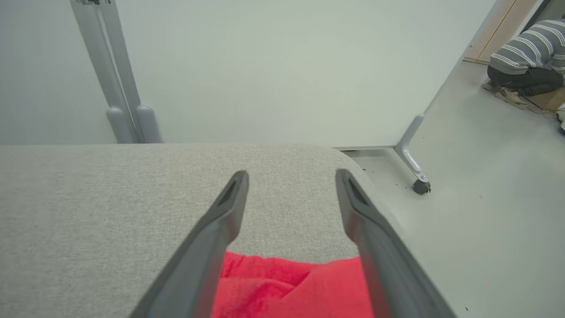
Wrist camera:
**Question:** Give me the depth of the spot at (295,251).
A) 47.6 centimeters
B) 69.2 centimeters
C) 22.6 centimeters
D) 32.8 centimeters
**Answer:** C

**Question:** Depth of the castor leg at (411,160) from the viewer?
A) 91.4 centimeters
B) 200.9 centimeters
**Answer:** A

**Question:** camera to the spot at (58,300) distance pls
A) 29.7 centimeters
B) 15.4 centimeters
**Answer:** B

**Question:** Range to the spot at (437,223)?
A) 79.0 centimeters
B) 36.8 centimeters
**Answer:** A

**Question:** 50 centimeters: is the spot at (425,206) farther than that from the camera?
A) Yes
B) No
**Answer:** A

